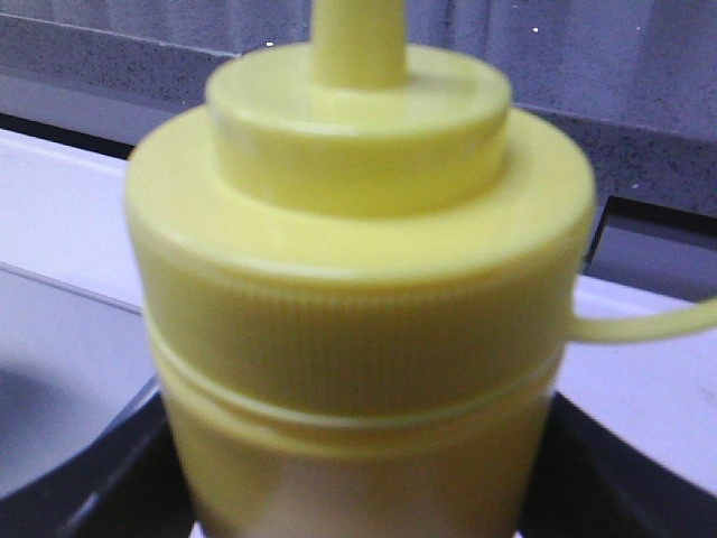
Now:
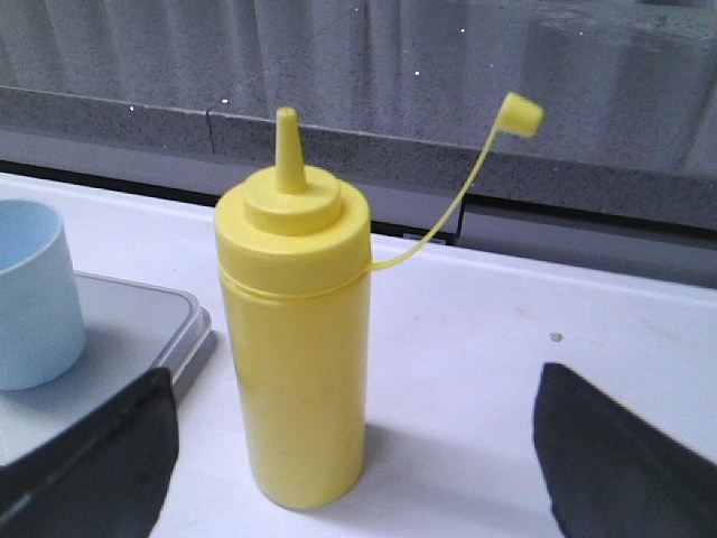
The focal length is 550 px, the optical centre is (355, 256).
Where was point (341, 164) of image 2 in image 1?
hidden
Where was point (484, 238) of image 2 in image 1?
[631, 268]
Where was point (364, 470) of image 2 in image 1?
out of view
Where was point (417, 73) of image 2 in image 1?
[535, 29]
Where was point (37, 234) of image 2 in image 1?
out of view
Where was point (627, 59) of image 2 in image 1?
out of view
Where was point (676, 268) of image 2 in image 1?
out of view
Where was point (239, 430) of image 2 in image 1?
out of view
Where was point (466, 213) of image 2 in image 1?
[609, 229]
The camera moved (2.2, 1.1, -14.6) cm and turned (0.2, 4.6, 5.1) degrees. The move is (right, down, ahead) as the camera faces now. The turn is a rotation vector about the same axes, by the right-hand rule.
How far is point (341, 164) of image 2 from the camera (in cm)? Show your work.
Same point in image 1: hidden, so can't triangulate
Depth by eye: about 46.3 cm
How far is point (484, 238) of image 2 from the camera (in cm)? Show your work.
Same point in image 1: (631, 268)
Lens distortion: small
Corrected for the turn = (631, 268) rotated by (-0.2, -4.6, -5.1) degrees = (578, 248)
Disparity in x = 578 - 484 = 94 px
Pixels from centre = 578 - 355 = 223 px
Depth = (focal length * move right - pixels from centre * move ahead) / disparity = (550 * 2.2 - 223 * (-14.6)) / 94 = (1210 - (-3255.8)) / 94 = 4465.8 / 94 = 47.5 cm
